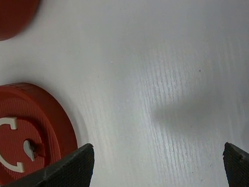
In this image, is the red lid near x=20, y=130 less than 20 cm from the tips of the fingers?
Yes

